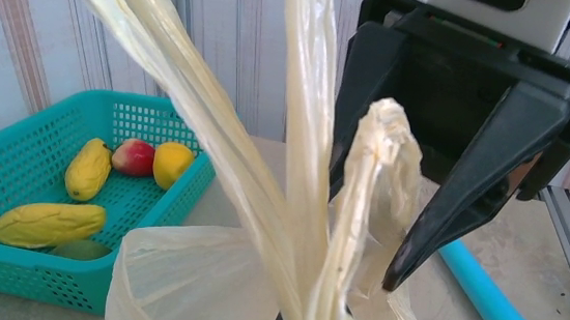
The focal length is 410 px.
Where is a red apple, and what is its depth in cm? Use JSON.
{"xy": [132, 158], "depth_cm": 59.4}
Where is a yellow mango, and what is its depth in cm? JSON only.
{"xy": [37, 224], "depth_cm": 45.5}
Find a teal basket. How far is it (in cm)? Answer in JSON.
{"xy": [24, 158], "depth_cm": 52.2}
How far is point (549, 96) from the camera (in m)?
0.133
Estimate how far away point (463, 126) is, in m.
0.160
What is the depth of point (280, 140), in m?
0.838
